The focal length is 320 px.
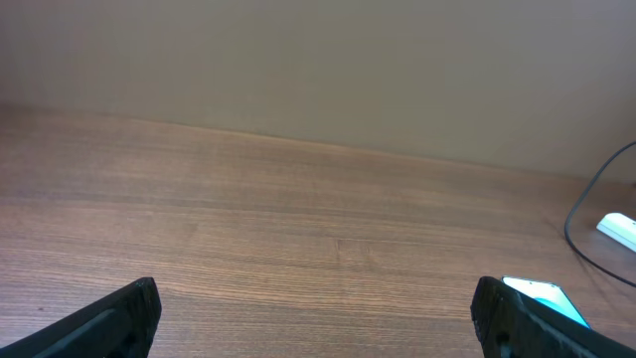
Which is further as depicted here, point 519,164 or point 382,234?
point 519,164

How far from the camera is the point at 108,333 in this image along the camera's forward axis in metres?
0.072

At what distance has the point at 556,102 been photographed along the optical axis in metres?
0.621

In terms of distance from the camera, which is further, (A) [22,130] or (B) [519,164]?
(B) [519,164]

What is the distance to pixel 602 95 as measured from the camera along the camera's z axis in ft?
2.029

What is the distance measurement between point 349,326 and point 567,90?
630 millimetres

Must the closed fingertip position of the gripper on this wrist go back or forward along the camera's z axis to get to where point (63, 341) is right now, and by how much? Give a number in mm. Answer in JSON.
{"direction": "back", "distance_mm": 35}

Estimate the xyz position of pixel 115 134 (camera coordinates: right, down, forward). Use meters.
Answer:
(-0.336, -0.074, 0.530)

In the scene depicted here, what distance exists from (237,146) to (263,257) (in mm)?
271

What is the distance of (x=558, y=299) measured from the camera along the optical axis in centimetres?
35.0

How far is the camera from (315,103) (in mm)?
600

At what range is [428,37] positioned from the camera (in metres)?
0.549

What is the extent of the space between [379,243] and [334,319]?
0.426 ft

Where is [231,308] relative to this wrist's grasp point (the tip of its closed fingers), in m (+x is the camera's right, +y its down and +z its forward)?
(-0.077, 0.080, 0.188)

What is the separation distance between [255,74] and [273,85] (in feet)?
0.118

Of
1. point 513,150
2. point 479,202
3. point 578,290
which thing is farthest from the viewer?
point 513,150

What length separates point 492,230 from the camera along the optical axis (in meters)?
0.462

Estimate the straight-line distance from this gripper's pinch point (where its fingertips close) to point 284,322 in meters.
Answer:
0.208

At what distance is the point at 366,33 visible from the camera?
0.541 meters

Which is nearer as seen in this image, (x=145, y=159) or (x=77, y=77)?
(x=145, y=159)

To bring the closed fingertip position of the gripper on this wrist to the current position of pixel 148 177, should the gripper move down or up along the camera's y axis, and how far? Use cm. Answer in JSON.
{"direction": "up", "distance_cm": 3.7}

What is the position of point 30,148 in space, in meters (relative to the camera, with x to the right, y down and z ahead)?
(-0.411, -0.044, 0.454)

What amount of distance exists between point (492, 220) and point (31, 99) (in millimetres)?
808

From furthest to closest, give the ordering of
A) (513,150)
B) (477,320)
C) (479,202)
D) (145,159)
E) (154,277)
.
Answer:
(513,150) → (479,202) → (145,159) → (154,277) → (477,320)

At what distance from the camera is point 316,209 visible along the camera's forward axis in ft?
1.436

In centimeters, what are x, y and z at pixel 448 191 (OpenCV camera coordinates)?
(21.9, 2.0, 54.5)

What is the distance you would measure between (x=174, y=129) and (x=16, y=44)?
0.276 meters
